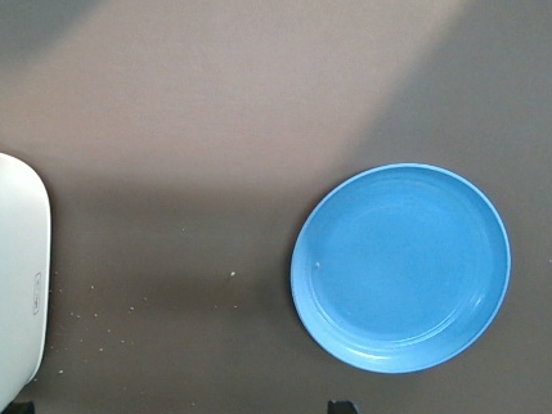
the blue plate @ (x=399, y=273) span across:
20.0 centimeters
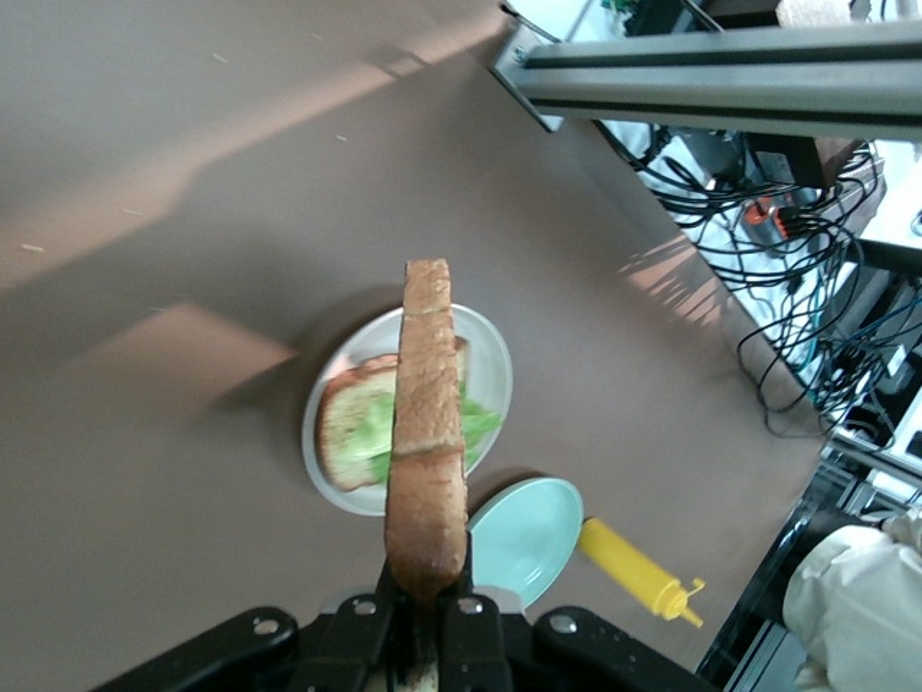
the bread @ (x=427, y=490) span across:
1.8 centimeters
